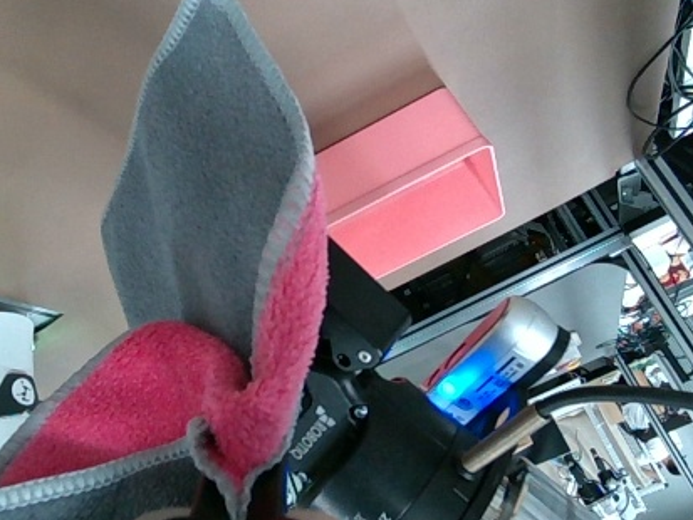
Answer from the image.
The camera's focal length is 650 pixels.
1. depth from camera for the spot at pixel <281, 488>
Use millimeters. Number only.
141
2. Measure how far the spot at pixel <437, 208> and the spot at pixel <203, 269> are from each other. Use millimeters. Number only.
810
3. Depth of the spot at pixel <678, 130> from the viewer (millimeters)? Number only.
1251
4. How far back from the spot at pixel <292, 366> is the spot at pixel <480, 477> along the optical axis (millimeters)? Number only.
147
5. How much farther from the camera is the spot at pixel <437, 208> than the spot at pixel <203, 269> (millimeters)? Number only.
789
